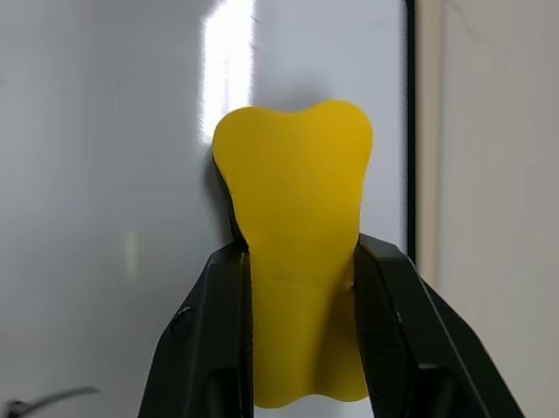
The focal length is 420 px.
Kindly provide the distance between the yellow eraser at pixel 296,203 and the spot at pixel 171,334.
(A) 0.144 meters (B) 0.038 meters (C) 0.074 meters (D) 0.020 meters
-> B
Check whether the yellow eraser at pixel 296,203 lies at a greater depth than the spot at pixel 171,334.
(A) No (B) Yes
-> B
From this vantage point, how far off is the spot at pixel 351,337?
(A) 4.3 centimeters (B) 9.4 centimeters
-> B
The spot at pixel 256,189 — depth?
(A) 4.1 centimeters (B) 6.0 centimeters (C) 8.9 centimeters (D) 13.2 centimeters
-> C
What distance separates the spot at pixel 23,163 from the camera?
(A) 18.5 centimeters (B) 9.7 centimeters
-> B
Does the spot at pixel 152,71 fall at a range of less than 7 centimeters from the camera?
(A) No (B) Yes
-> A
